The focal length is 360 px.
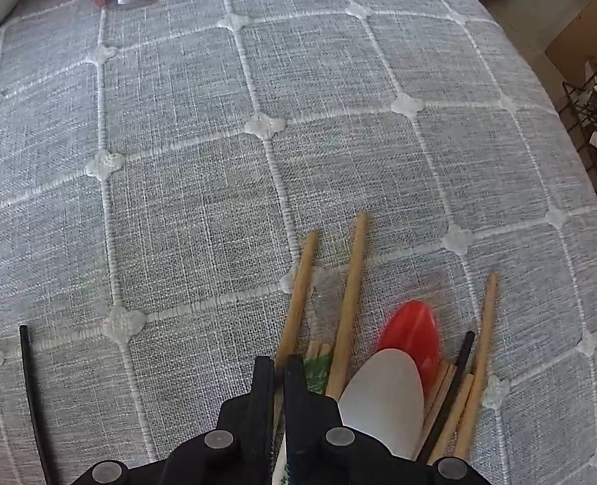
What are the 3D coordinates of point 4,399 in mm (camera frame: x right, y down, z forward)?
(-129, 66, 108)

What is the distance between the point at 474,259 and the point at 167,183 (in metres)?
0.14

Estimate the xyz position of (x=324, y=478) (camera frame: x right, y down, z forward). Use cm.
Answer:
(0.6, 5.1, 6.6)

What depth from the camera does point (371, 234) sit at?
148 mm

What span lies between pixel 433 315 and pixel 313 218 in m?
0.06

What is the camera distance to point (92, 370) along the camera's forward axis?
11.9 cm

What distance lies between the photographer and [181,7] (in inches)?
6.69

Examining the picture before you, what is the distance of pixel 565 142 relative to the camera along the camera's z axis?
0.18m

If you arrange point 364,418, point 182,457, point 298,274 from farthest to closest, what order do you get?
1. point 298,274
2. point 364,418
3. point 182,457

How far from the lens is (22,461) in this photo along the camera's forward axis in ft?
0.33

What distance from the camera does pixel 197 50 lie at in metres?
0.16

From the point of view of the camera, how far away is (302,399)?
3.65 inches

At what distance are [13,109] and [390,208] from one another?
20.3cm

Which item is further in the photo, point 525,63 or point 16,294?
point 525,63

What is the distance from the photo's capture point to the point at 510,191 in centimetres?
16.3

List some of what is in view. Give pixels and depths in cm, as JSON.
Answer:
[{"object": "red spoon", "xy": [413, 331], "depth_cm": 13.1}, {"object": "grey checked tablecloth", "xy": [172, 142], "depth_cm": 14.8}, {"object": "white plastic spoon", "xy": [384, 407], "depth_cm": 11.7}, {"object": "single black chopstick", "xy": [33, 407], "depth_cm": 10.9}]

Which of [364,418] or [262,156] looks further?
[262,156]

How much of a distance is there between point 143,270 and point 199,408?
0.06 meters
